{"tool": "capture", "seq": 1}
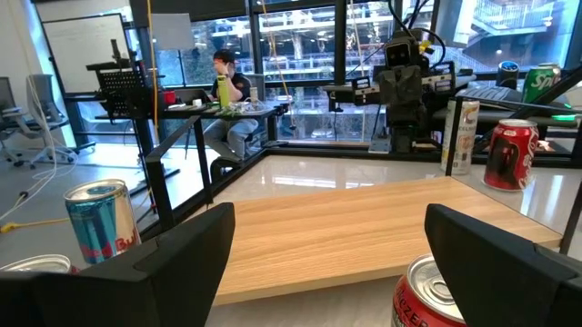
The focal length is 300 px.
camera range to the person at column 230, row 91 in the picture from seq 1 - 2.36 m
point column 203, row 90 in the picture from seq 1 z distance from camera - 2.61 m
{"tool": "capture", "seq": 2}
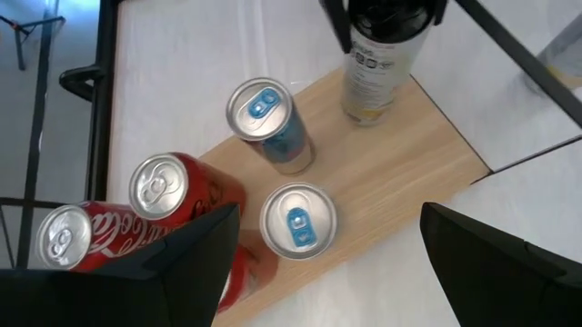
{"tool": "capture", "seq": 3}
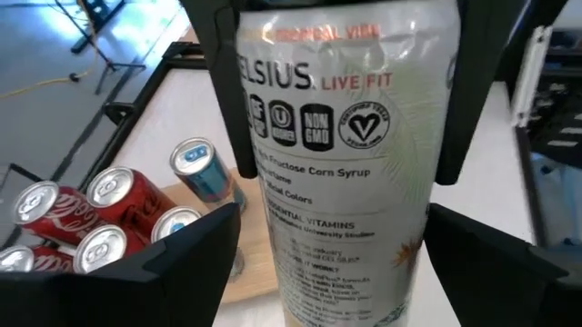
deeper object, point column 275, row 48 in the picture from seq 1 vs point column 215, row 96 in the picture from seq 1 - point column 275, row 48 in the picture from seq 1
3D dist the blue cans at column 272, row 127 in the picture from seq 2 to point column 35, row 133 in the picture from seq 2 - 1.98 m
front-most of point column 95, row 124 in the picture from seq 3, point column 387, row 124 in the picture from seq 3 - point column 387, row 124 in the picture from seq 3
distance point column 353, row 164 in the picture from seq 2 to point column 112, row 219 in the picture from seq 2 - 0.24 m
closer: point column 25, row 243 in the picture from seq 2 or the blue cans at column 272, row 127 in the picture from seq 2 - the blue cans at column 272, row 127 in the picture from seq 2
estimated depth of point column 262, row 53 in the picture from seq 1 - 3.25 m
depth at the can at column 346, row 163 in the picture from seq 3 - 0.07 m
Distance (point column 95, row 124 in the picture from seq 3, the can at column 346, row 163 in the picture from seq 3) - 2.27 m
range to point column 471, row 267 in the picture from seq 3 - 0.08 m
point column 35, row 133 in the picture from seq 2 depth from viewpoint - 1.60 m
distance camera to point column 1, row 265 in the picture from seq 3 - 0.30 m
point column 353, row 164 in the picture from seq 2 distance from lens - 0.33 m
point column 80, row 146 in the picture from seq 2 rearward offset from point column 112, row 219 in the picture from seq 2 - 1.27 m
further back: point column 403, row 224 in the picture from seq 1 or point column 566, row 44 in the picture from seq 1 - point column 566, row 44 in the picture from seq 1
